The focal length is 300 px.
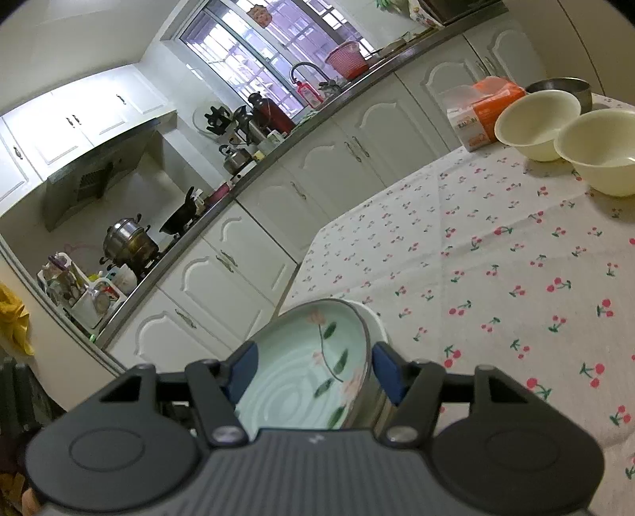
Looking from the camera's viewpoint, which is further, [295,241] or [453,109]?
[295,241]

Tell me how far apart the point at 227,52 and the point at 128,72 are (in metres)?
0.711

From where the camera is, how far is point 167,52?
138.6cm

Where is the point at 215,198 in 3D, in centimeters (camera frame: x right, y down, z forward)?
(-60.9, -48.4, 164.6)

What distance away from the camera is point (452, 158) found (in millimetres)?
364

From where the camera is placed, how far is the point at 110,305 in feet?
2.937

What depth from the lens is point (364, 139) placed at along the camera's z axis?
117.9cm

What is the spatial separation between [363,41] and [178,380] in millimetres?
1915

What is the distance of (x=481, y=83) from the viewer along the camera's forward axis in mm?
290

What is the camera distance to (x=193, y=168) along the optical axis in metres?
1.692

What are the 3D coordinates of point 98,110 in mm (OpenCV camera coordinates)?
(-1242, -961, 1120)

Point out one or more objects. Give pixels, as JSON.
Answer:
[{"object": "white dish", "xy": [377, 322]}, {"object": "steel bowl", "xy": [564, 87]}]

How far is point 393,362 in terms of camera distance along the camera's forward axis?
10.2 cm

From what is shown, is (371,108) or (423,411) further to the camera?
(371,108)

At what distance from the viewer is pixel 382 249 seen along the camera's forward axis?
0.319 meters

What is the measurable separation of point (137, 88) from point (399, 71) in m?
1.630

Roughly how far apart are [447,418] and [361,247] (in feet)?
0.837

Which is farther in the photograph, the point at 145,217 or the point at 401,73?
the point at 145,217
